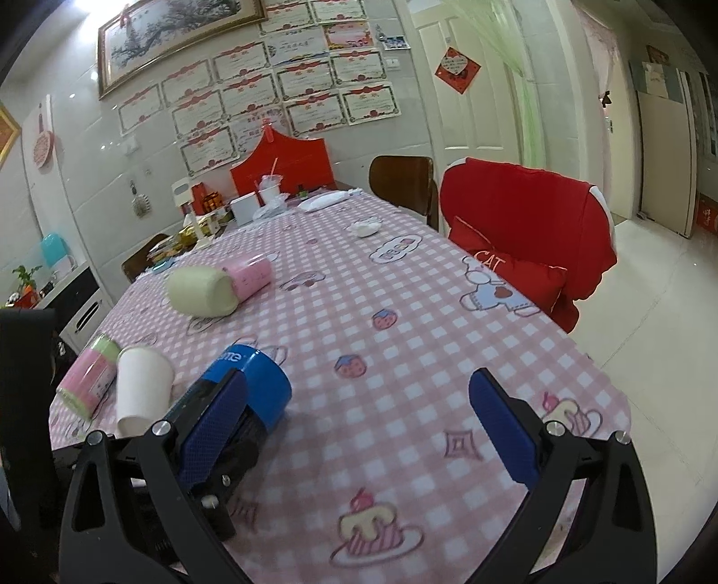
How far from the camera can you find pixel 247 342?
301mm

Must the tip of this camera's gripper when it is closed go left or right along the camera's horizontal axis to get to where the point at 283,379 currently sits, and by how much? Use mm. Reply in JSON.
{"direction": "left", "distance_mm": 54}

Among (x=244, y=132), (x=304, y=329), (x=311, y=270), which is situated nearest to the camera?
(x=304, y=329)

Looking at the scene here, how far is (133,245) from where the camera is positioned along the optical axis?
1127mm

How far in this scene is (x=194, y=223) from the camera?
0.76m

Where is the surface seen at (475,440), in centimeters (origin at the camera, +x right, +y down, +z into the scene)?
(7.8, 9.6, 15.2)

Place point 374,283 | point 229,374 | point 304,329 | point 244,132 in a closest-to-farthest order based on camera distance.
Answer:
point 229,374 < point 304,329 < point 374,283 < point 244,132

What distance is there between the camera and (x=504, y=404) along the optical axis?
8.1 centimetres

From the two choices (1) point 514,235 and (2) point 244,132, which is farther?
(2) point 244,132

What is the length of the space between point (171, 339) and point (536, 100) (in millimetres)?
2253

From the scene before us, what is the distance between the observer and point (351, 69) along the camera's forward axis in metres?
1.03

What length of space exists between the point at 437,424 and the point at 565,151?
2081mm

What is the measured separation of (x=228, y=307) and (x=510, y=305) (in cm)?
34.7

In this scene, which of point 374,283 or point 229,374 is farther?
point 374,283

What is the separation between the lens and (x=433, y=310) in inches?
10.88

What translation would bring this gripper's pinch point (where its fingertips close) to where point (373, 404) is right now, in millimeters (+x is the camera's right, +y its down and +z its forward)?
(11, 47, 70)

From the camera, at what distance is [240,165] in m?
0.97

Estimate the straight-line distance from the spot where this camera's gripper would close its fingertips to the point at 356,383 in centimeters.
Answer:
9.9

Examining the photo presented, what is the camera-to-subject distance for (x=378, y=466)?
0.509 ft

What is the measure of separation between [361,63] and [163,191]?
1.17 m

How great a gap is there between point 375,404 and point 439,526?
4.17 inches

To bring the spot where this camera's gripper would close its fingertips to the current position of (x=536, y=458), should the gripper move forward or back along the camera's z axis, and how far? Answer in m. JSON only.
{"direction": "back", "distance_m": 0.071}

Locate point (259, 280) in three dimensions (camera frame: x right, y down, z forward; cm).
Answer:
(-14.3, -2.0, 38.7)

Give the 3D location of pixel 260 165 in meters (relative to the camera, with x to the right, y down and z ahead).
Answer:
(-0.388, -0.515, 0.982)

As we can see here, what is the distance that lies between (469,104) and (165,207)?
2186 mm

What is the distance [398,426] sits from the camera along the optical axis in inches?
7.02

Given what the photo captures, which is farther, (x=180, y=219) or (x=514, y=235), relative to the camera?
(x=180, y=219)
